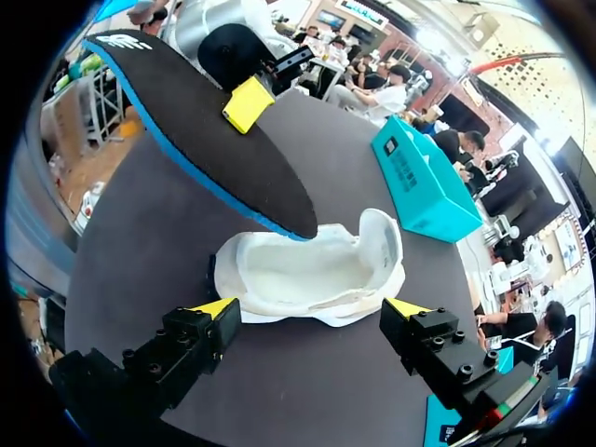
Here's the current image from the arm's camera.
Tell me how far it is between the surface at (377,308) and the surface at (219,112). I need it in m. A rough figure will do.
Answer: 0.29 m
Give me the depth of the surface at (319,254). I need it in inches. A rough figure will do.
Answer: 9 in
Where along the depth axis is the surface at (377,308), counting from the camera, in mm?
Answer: 255 mm
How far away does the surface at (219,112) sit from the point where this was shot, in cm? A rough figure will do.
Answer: 9 cm
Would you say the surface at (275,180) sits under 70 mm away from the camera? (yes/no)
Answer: No
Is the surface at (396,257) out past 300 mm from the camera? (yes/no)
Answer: No
